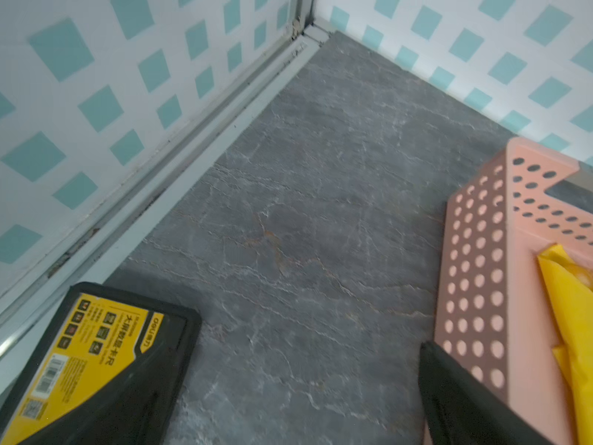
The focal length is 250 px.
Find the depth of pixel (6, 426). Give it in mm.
Somewhere near 141 millimeters.
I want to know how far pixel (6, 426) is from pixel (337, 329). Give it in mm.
209 millimeters or so.
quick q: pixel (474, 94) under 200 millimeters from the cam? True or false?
False.
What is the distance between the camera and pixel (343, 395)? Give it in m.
0.193 meters, roughly.
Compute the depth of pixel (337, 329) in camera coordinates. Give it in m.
It's 0.210 meters away.
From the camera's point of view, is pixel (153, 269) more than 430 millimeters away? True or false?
False.
